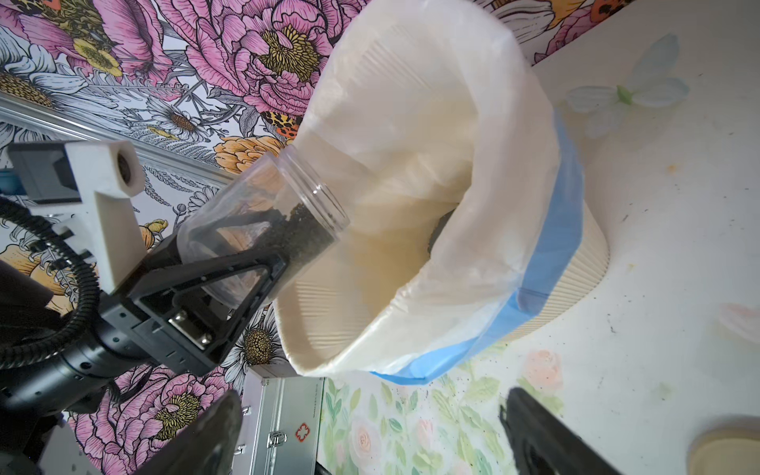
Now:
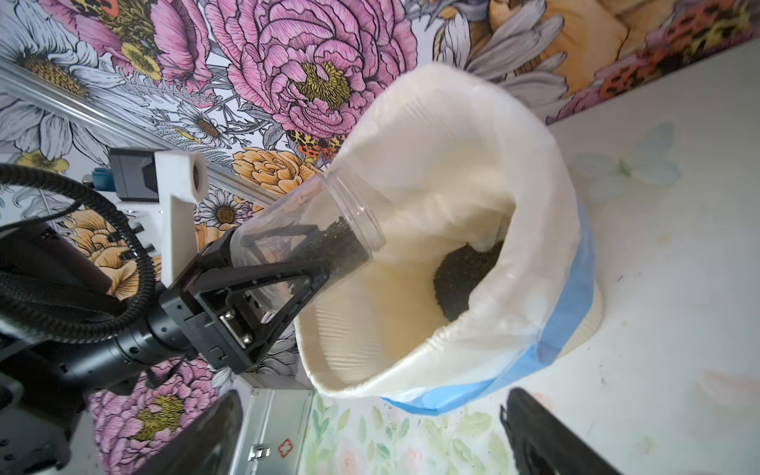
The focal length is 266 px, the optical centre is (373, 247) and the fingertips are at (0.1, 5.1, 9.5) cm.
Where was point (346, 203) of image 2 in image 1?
[299, 182]
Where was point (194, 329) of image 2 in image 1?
[144, 336]
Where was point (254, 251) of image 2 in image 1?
[209, 244]
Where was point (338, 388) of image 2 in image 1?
[313, 367]
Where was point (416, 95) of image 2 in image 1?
[374, 38]
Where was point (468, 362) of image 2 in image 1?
[444, 321]
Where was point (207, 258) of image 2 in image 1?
[155, 257]
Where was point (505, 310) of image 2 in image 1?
[474, 255]
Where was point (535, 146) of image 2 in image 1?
[493, 51]
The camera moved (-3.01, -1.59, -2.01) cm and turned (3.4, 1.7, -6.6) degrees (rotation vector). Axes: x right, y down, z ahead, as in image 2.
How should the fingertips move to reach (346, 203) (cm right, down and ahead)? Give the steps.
Match in image 1: (299, 182)
Lens distortion: small
Corrected for the turn = (299, 182) rotated by (-3.4, -1.7, 6.6) degrees = (299, 190)
Disparity in x = 299 - 346 = -47 px
Pixels from centre = 299 - 373 = -74 px
Depth = (focal length × move right - pixels from centre × move ahead) / disparity = (266 × (-3.01) - (-74) × (-2.01)) / (-47) = (-800.66 - 148.74) / (-47) = -949.4 / (-47) = 20.2 cm
Right of the camera = (x - centre x) × depth / focal length = (346 - 373) × 20.2 / 266 = -2.1 cm
Down from the camera = (y - centre y) × depth / focal length = (203 - 247) × 20.2 / 266 = -3.3 cm
Offset = (right, down, depth) - fingertips = (-2.1, -3.3, 20.2) - (0.1, 5.1, 9.5) = (-2.2, -8.4, 10.7) cm
Would closing now pinch that exact spot? no
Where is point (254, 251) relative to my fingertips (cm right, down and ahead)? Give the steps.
Match in image 1: (209, 244)
Lens distortion: small
Corrected for the turn = (209, 244) rotated by (-3.4, -1.7, 6.6) degrees = (199, 240)
Disparity in x = 199 - 254 = -55 px
Pixels from centre = 199 - 373 = -174 px
Depth = (focal length × move right - pixels from centre × move ahead) / disparity = (266 × (-3.01) - (-174) × (-2.01)) / (-55) = (-800.66 - 349.74) / (-55) = -1150.4 / (-55) = 20.9 cm
Right of the camera = (x - centre x) × depth / focal length = (254 - 373) × 20.9 / 266 = -9.3 cm
Down from the camera = (y - centre y) × depth / focal length = (251 - 247) × 20.9 / 266 = 0.3 cm
Offset = (right, down, depth) - fingertips = (-9.3, 0.3, 20.9) - (0.1, 5.1, 9.5) = (-9.4, -4.8, 11.4) cm
Would closing now pinch that exact spot? no
